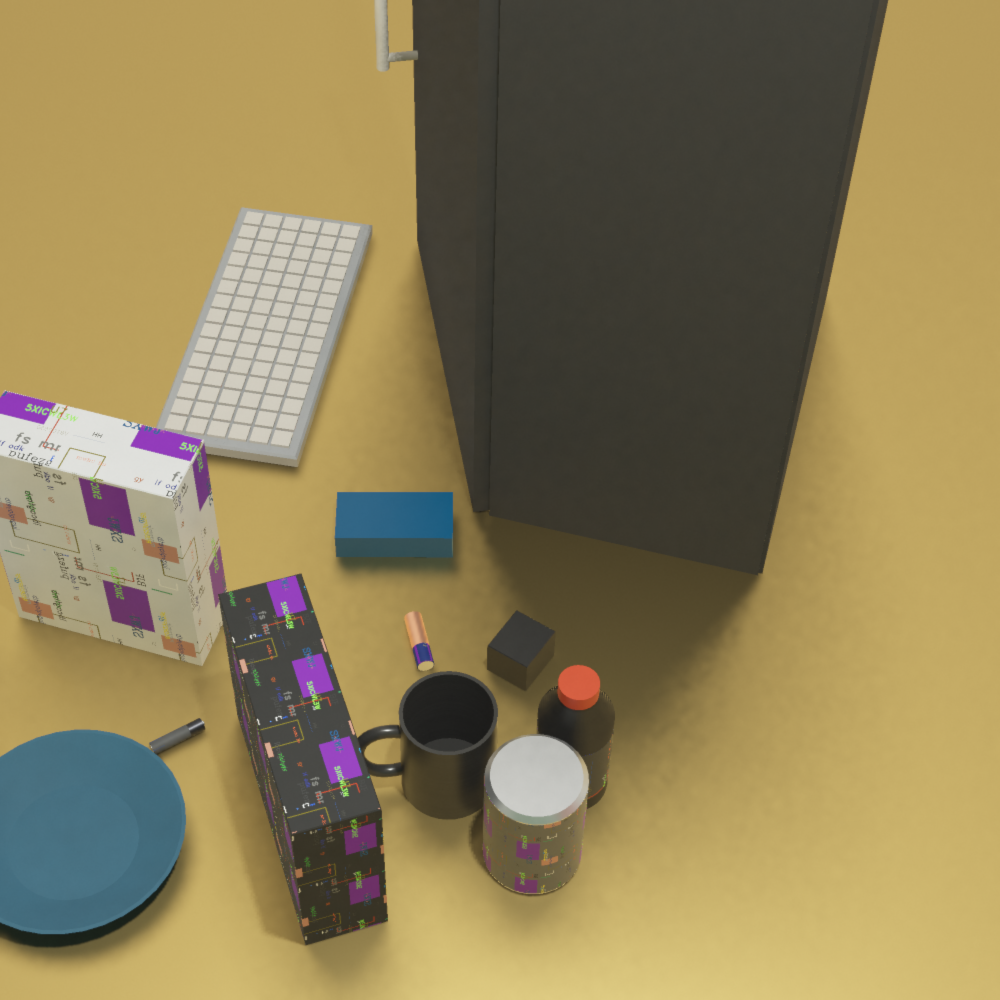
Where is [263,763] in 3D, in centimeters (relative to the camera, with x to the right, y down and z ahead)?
(-16.7, 18.6, 136.7)

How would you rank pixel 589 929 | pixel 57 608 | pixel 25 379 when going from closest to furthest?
1. pixel 589 929
2. pixel 57 608
3. pixel 25 379

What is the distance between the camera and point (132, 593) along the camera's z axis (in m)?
1.501

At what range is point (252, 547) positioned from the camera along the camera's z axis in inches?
64.19

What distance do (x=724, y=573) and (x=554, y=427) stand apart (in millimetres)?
201

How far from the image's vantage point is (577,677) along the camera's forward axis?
4.568 ft

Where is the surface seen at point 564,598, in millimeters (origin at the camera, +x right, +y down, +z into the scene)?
(53, 81, 1603)

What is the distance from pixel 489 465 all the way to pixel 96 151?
60.7 cm

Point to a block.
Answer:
[394, 524]

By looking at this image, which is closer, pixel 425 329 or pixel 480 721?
pixel 480 721

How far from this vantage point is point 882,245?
187.7 centimetres

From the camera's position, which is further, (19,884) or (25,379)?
(25,379)

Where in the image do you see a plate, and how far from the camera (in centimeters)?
(84, 830), 145.4 centimeters

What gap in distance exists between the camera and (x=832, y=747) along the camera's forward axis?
59.69 inches

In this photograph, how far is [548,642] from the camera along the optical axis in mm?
1537

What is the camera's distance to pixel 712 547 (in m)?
1.609

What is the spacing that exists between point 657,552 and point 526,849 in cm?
34.7

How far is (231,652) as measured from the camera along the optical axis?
141.1 centimetres

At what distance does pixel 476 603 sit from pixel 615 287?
0.320m
